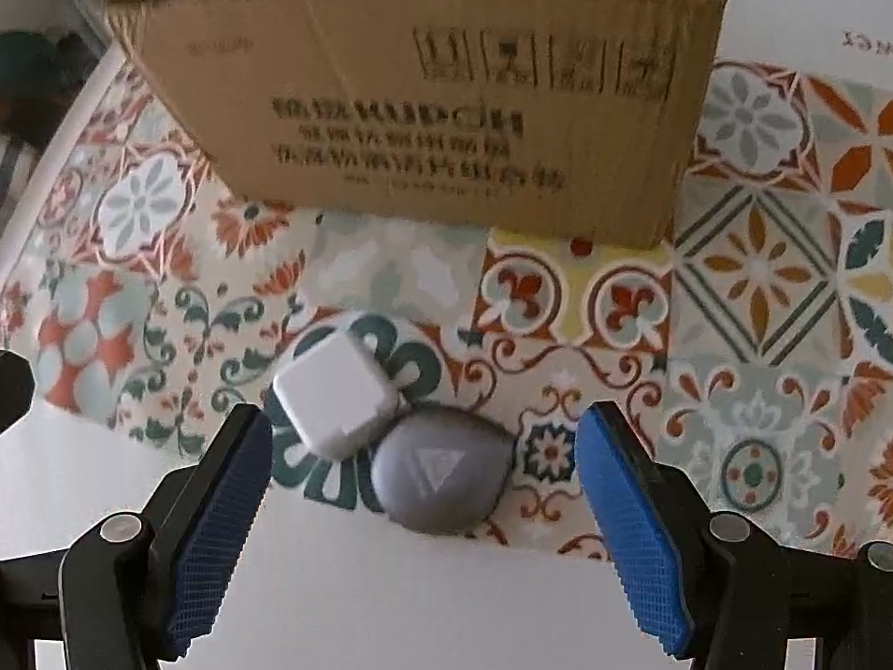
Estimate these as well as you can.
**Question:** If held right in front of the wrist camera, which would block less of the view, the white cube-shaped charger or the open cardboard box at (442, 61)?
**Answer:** the white cube-shaped charger

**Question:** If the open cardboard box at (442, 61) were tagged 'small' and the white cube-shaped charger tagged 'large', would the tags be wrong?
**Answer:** yes

